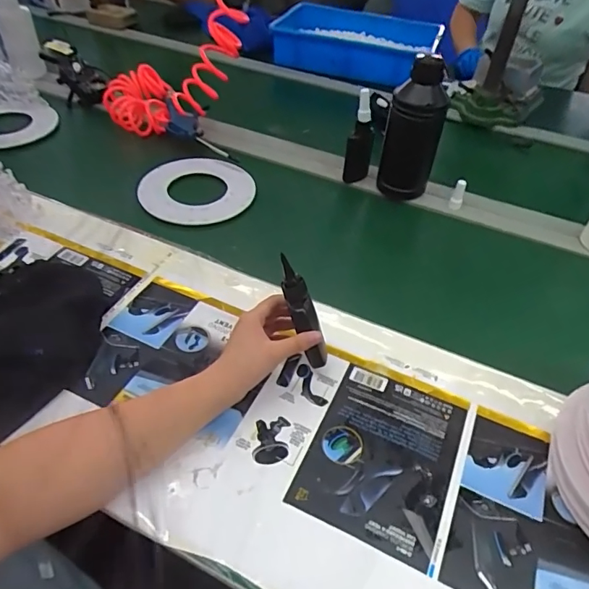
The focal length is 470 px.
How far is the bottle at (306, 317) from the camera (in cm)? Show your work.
Endpoints: (282, 253), (321, 367)
True size ~ 13.1 cm
Size in pixels = sqrt((321 - 282)**2 + (367 - 253)**2) = 120 px
Distance from the camera = focal length * true size / size in pixels = 470 * 13.1 / 120 = 51.3 cm
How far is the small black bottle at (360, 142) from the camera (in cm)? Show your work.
Endpoints: (367, 88), (353, 183)
True size ~ 16.2 cm
Size in pixels = sqrt((367 - 353)**2 + (183 - 88)**2) = 96 px
Distance from the camera = focal length * true size / size in pixels = 470 * 16.2 / 96 = 79.3 cm
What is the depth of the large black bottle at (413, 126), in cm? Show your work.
Endpoints: (431, 54), (398, 199)
True size ~ 24.3 cm
Size in pixels = sqrt((431 - 398)**2 + (199 - 54)**2) = 149 px
Distance from the camera = focal length * true size / size in pixels = 470 * 24.3 / 149 = 76.7 cm
